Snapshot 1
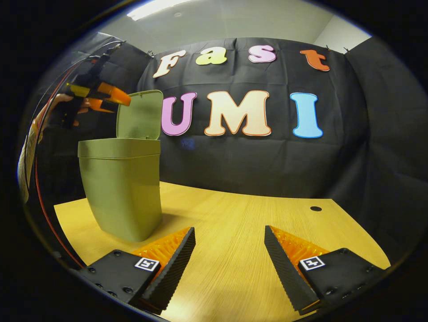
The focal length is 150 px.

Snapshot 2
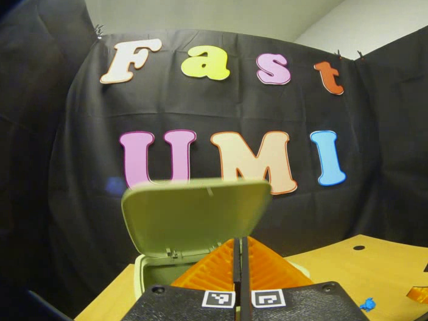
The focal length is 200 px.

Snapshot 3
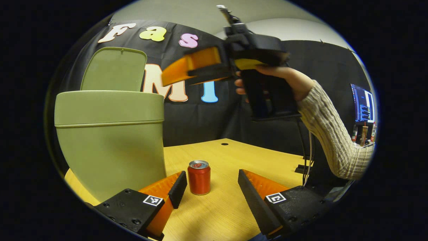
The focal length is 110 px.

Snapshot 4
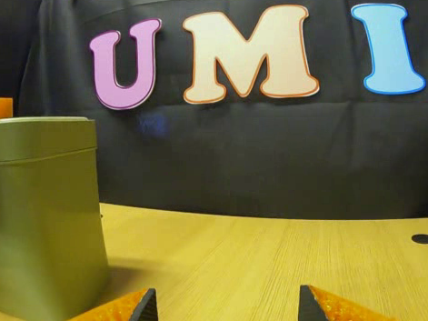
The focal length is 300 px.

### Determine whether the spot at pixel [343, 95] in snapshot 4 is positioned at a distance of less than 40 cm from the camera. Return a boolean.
False

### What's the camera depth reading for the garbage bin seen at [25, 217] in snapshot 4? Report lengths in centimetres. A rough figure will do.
The garbage bin seen at [25, 217] in snapshot 4 sits about 24 cm away.

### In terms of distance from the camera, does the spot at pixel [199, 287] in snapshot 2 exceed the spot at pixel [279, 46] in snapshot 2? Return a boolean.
False

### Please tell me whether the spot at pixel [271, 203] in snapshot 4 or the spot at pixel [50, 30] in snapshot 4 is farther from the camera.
The spot at pixel [50, 30] in snapshot 4 is more distant.

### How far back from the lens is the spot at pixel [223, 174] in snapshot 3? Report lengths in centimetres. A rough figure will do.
Somewhere near 40 cm.

